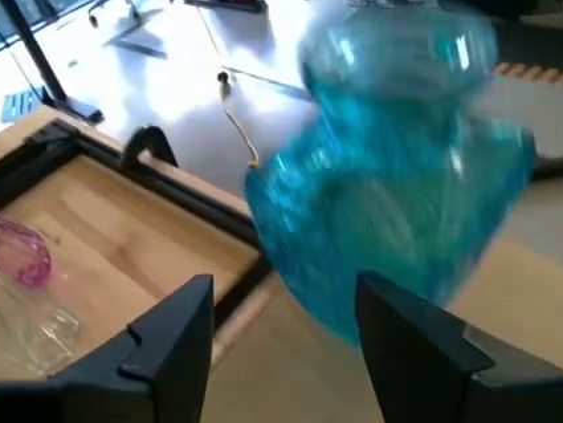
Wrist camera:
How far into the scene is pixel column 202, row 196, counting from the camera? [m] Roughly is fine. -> 0.47
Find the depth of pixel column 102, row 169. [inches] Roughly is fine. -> 22
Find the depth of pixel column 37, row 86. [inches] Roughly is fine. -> 100
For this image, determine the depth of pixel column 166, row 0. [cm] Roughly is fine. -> 344
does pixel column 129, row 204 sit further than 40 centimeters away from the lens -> yes
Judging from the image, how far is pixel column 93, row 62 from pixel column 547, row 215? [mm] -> 2754
